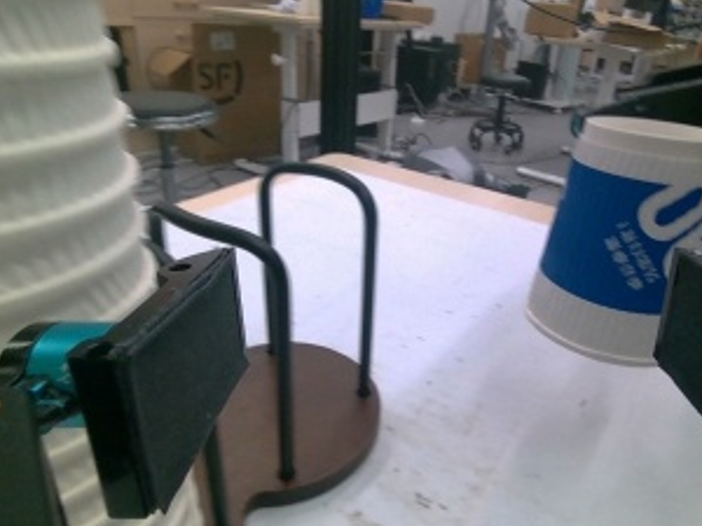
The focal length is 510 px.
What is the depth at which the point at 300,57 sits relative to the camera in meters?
2.297

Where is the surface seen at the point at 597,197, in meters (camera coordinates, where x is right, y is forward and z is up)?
(0.100, 0.197, 0.027)

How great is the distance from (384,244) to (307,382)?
213mm

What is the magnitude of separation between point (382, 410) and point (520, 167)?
9.454 ft

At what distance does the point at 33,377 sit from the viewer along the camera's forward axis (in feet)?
0.215

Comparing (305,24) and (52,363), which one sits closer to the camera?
(52,363)

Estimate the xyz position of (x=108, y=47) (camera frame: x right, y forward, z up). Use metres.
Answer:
(-0.055, 0.122, 0.049)

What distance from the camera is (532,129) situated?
3783 millimetres

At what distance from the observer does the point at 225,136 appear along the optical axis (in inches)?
101.86

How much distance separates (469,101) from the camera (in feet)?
13.916

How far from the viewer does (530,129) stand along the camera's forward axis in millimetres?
3780

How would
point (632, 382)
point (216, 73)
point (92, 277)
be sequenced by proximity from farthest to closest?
1. point (216, 73)
2. point (632, 382)
3. point (92, 277)

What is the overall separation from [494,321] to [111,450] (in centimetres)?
33.5

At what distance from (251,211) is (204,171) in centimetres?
211.3

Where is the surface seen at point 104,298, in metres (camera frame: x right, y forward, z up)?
(-0.059, 0.130, -0.009)

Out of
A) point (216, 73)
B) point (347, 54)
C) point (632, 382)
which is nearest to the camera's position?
point (632, 382)

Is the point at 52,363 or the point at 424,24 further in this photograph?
the point at 424,24

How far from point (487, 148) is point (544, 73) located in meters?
1.393

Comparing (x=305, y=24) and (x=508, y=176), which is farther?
(x=508, y=176)

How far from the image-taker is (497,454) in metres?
0.258

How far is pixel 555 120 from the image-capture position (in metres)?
4.122

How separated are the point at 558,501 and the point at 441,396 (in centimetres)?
8.6

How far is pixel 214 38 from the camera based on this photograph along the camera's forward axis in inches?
93.78
